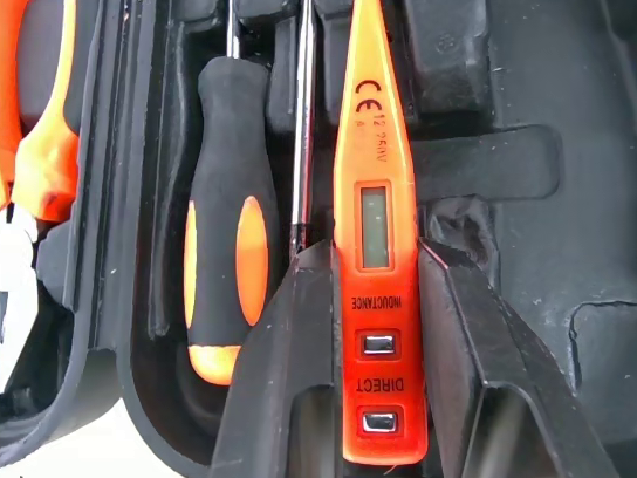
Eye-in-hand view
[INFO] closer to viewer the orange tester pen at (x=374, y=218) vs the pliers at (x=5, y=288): The orange tester pen.
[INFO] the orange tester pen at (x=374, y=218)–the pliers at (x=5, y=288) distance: 10.3cm.
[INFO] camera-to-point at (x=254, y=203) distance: 11.1cm.
